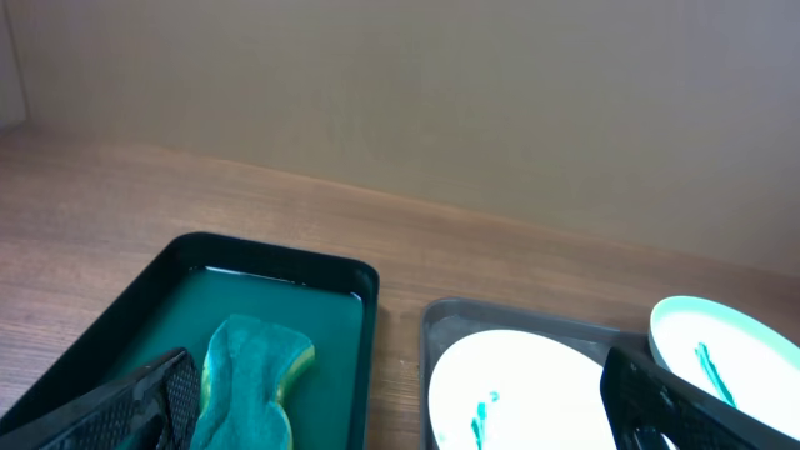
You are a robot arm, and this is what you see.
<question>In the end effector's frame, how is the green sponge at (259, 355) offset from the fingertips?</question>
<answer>Left 0.096 m, down 0.129 m, forward 0.138 m.</answer>
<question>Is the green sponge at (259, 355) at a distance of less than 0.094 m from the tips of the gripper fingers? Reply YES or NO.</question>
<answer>NO.</answer>
